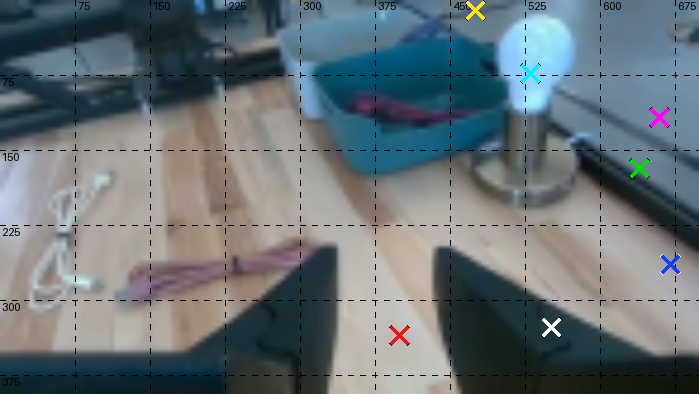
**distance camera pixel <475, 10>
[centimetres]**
336.6cm

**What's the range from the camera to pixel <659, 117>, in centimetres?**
209.4cm

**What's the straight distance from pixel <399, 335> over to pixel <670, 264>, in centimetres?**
22.0cm

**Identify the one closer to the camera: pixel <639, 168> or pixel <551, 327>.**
pixel <551, 327>

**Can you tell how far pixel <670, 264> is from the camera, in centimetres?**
34.1cm

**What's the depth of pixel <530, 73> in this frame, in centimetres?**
34.5cm

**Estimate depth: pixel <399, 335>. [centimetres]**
31.2cm

